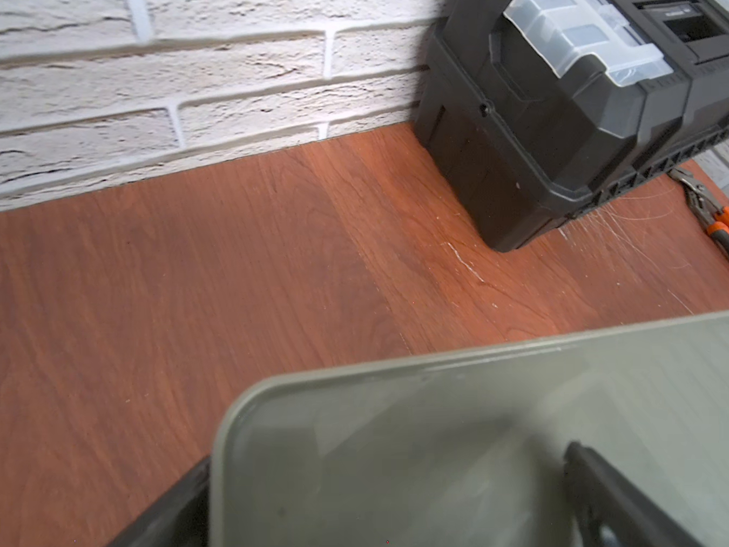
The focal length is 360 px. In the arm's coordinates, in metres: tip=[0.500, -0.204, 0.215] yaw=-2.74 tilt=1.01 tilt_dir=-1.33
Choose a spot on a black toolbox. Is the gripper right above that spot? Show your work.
Black toolbox: at (600, 63)
Where the gripper would land: (332, 475)
Offset right in the image ≈ 0.152 m
Offset up in the image ≈ 0.236 m
Image right, in the arm's axes = (cos(yaw), sin(yaw)) = (cos(-2.74), sin(-2.74)) = (-0.920, -0.391)
Image up, in the arm's axes = (-sin(yaw), cos(yaw)) = (0.391, -0.920)
Move = offset right × image right + offset up × image up = 0.152 × (-0.920, -0.391) + 0.236 × (0.391, -0.920) = (-0.048, -0.277) m
Target = tip + move = (0.500, -0.204) + (-0.048, -0.277) = (0.452, -0.481) m
Distance to move = √((-0.048)² + (-0.277)²) = 0.281 m
Lined up (within 0.02 m)? 0.281 ≥ 0.02, so no
